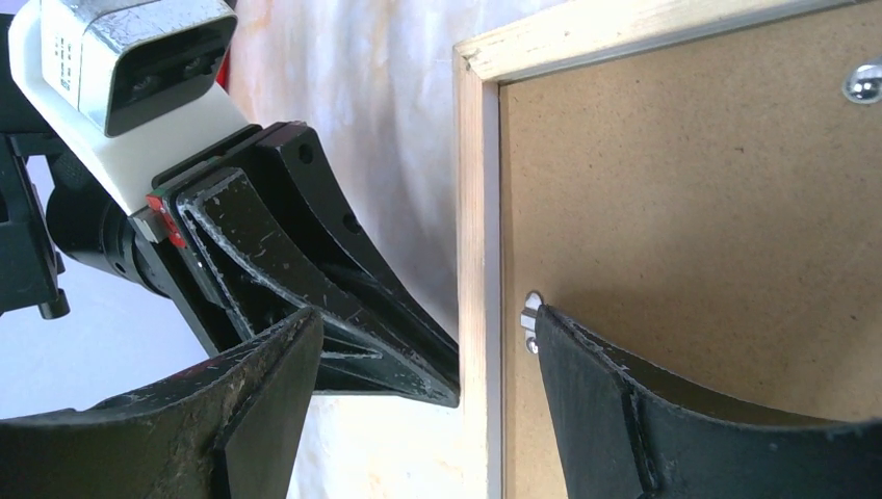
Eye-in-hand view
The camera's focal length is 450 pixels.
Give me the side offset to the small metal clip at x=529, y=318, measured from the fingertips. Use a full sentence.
The sideways correction needed to align the end effector with the small metal clip at x=529, y=318 is 34mm right.
